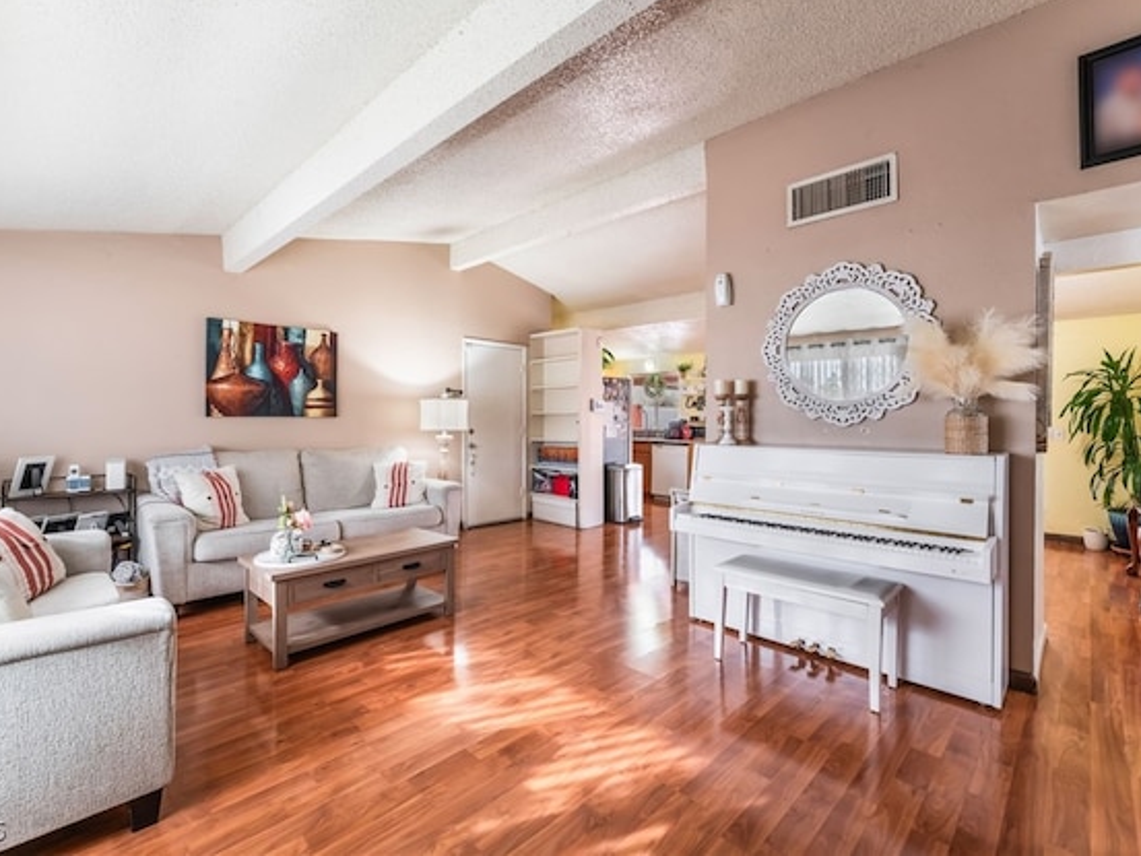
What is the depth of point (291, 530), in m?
2.95
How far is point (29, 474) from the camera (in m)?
3.60
